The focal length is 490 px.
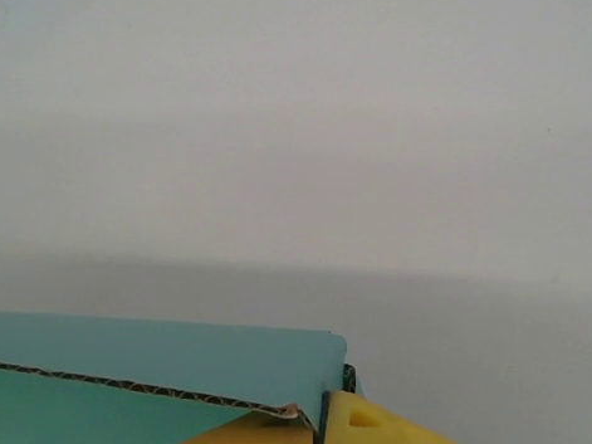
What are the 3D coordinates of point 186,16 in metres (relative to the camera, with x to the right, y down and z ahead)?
(-0.088, -0.165, 0.406)

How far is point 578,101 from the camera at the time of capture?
260mm

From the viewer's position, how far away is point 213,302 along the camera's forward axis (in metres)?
0.24

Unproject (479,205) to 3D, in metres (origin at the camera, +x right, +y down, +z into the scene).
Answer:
(0.090, -0.008, 0.238)

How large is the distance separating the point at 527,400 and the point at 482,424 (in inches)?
0.79

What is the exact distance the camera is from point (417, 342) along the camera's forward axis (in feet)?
0.68

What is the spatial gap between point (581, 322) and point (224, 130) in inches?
8.89

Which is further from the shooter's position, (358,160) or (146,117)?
(146,117)

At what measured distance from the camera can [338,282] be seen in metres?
0.23

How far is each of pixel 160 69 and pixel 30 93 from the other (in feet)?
0.36

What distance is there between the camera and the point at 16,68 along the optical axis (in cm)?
42.4

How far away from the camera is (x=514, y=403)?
183mm

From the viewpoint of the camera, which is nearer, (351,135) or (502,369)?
(502,369)

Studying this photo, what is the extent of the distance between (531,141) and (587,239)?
0.209 ft

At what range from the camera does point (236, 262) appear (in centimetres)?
25.5

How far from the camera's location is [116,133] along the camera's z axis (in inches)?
13.41

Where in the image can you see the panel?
(103, 359)

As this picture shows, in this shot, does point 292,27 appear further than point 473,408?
Yes
